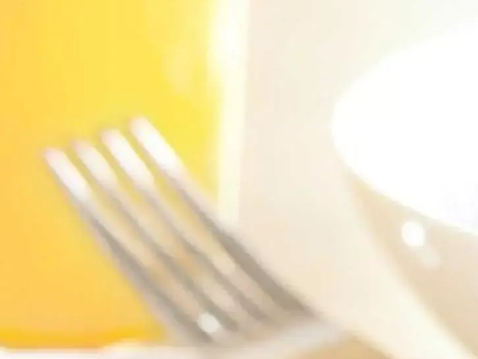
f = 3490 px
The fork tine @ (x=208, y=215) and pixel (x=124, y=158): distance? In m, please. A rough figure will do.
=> About 0.03 m, straight-line.
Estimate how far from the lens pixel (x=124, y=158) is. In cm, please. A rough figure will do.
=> 64 cm from the camera.
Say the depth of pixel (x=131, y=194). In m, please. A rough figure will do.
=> 0.63 m or so.
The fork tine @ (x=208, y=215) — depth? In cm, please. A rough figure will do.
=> Close to 61 cm.
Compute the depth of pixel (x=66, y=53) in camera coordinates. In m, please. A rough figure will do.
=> Estimated at 0.65 m.
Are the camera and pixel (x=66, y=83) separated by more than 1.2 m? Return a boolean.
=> false
